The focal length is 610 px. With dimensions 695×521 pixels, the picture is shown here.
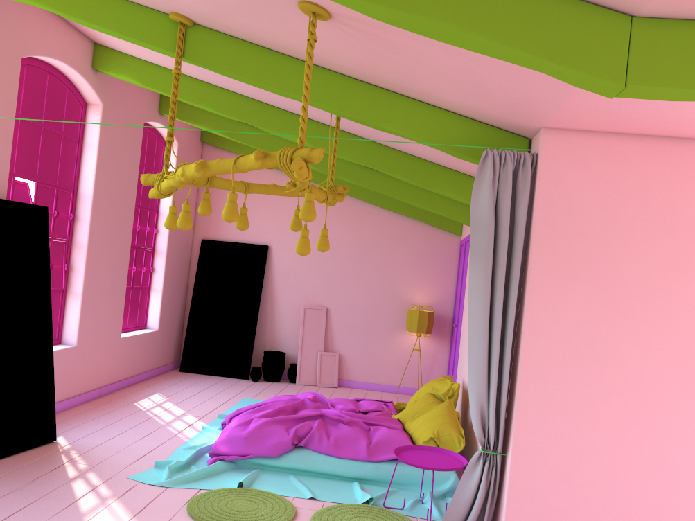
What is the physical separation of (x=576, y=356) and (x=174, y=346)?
7586mm

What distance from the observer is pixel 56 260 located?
6.90 meters

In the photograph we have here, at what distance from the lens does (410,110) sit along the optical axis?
175 inches

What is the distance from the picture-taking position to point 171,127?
461 centimetres

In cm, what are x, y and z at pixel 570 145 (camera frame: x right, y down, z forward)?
(145, -75, 400)

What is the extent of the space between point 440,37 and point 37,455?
194 inches

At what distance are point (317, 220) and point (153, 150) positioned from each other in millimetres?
2800

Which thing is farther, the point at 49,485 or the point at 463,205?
the point at 463,205

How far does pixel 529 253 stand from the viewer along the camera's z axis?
4.04m

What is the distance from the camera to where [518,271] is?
4.03m

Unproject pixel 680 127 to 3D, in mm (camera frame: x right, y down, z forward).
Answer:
(2001, -802, 3708)

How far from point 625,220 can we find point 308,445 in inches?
133

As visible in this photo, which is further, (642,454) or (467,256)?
(467,256)

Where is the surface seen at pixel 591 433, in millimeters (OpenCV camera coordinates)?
(1562, 1108, 3929)

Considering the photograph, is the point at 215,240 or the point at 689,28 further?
the point at 215,240

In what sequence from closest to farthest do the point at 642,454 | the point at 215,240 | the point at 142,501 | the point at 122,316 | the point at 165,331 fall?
the point at 642,454
the point at 142,501
the point at 122,316
the point at 165,331
the point at 215,240

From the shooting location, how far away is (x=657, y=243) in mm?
3929

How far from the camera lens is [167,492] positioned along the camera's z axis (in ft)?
15.7

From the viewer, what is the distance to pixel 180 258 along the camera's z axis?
9996 mm

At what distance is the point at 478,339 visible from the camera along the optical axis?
413cm

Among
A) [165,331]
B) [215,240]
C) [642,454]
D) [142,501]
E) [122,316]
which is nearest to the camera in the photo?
[642,454]

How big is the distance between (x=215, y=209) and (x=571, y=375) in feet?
25.0

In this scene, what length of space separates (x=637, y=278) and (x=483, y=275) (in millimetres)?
962
